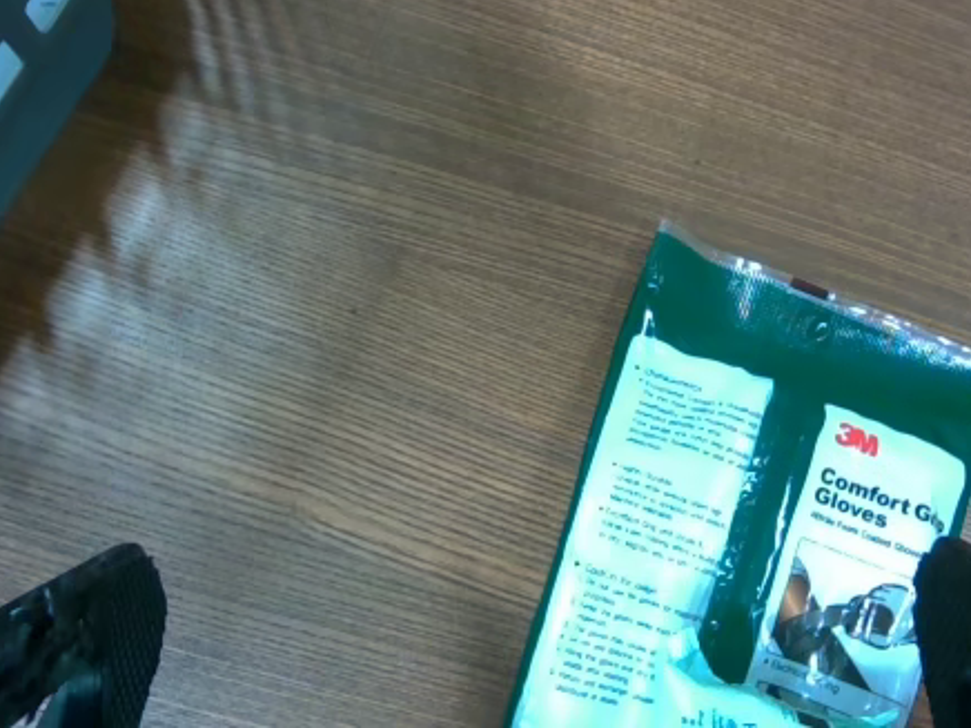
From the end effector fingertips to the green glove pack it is 6.5 in.
